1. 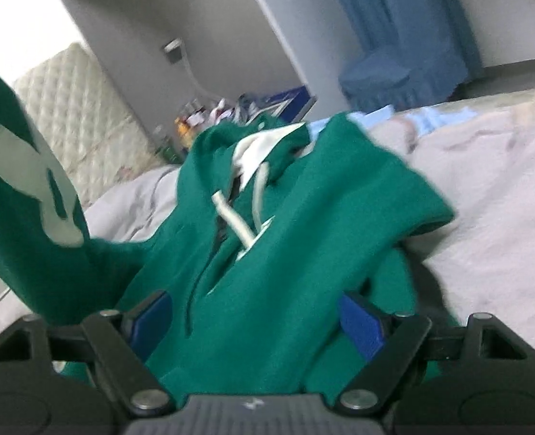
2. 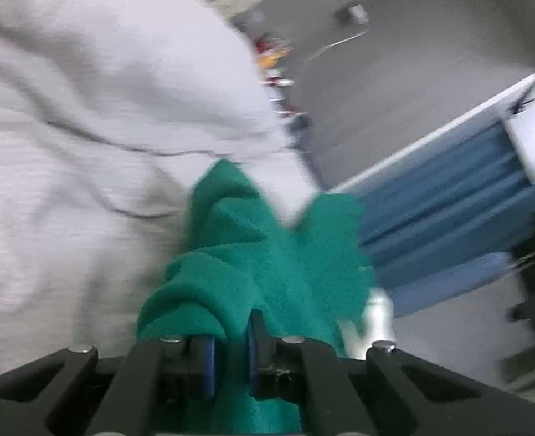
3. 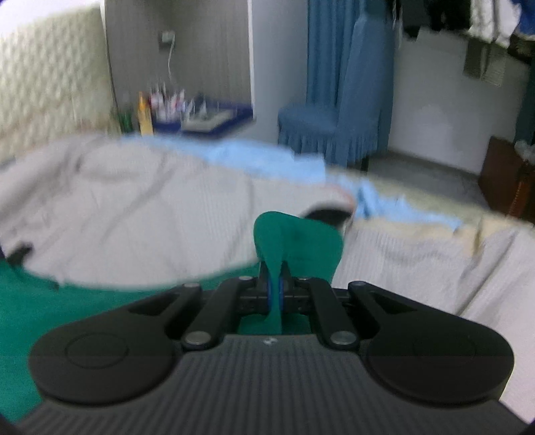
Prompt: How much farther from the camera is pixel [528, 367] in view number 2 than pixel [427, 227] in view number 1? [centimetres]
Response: 147.7

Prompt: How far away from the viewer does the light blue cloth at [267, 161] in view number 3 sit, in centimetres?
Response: 47.1

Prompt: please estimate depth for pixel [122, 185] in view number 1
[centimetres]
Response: 81.5

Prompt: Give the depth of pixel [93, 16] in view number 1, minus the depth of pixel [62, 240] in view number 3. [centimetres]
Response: 79.4

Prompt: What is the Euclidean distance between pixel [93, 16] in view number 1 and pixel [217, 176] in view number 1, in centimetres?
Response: 100.4

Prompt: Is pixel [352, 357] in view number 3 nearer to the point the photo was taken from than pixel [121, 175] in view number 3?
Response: yes

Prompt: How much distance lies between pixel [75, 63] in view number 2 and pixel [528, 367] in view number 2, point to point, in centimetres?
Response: 230.4

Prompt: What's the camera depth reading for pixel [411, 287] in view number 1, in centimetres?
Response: 20.6

